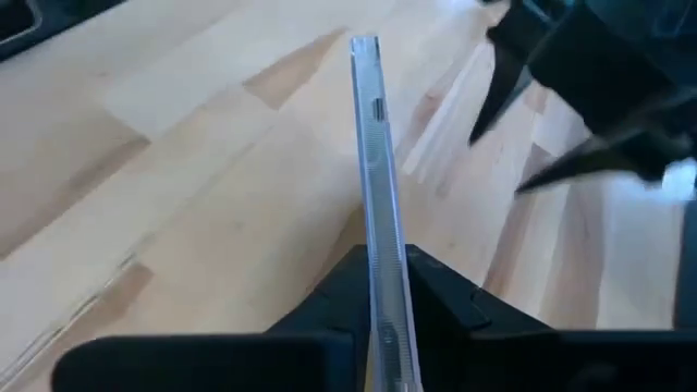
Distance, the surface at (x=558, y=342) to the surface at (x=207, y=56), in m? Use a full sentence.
The actual distance between the surface at (x=558, y=342) and the surface at (x=207, y=56) is close to 0.270m.
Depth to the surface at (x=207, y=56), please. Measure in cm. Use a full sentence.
The camera sees the surface at (x=207, y=56) at a depth of 24.6cm.
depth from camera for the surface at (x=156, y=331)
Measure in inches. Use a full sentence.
From where the picture was taken, the surface at (x=156, y=331) is about 6.5in away.
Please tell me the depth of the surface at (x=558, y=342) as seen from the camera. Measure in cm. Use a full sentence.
Along the camera's viewing axis, the surface at (x=558, y=342) is 3.5cm out.
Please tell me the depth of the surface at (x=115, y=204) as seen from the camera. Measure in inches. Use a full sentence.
The camera is separated from the surface at (x=115, y=204) by 7.3in.
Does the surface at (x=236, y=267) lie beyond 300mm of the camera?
No
